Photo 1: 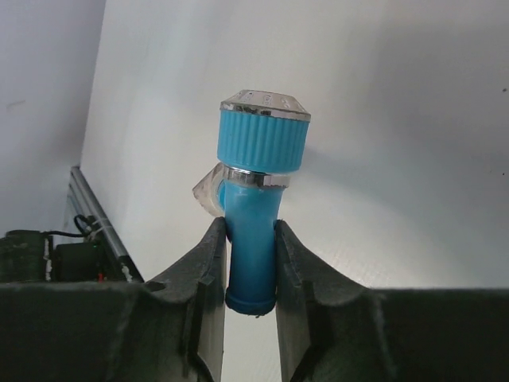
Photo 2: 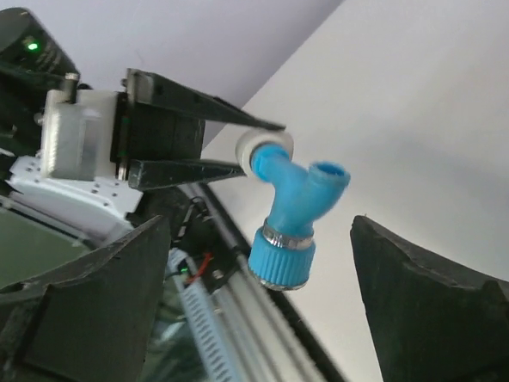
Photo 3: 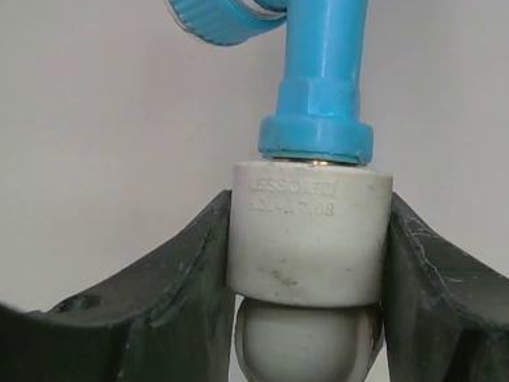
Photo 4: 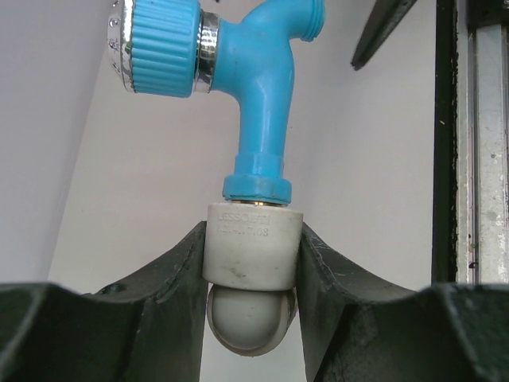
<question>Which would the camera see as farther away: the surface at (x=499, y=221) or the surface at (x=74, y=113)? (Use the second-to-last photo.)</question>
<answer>The surface at (x=74, y=113).</answer>
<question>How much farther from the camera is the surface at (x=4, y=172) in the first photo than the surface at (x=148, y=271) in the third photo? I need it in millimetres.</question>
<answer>548 millimeters.</answer>
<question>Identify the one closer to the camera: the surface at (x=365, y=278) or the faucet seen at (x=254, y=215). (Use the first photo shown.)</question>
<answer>The faucet seen at (x=254, y=215).</answer>
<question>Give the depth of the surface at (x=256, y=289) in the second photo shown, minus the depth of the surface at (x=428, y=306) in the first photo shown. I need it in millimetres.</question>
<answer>453 millimeters.</answer>
